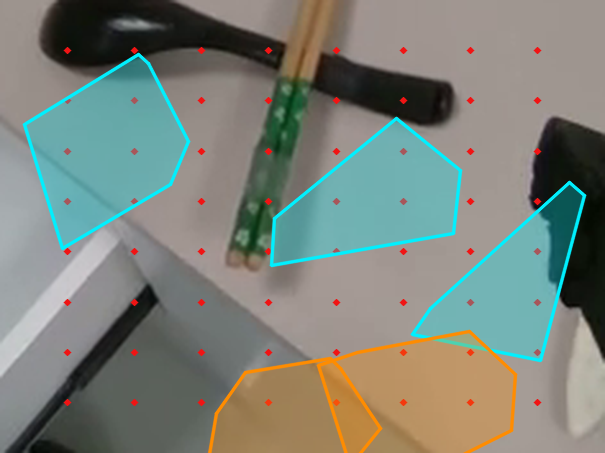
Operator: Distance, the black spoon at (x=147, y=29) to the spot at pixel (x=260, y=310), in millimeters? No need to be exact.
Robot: approx. 115 millimetres
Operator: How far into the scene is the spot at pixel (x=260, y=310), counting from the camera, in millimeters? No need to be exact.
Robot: approx. 308 millimetres
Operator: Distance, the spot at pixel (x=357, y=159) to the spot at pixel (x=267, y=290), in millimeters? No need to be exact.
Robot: approx. 61 millimetres
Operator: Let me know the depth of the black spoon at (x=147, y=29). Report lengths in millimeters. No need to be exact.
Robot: approx. 314 millimetres
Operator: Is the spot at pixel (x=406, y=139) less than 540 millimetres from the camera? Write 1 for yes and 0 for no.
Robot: 1
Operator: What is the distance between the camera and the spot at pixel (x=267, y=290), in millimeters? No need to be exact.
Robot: approx. 311 millimetres
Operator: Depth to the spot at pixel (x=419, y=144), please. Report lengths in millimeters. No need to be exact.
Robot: approx. 330 millimetres
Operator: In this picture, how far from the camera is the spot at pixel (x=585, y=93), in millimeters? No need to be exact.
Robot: approx. 341 millimetres
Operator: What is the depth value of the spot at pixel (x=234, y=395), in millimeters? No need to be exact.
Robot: approx. 1064 millimetres
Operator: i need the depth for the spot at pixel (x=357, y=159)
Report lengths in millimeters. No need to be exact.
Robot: approx. 327 millimetres
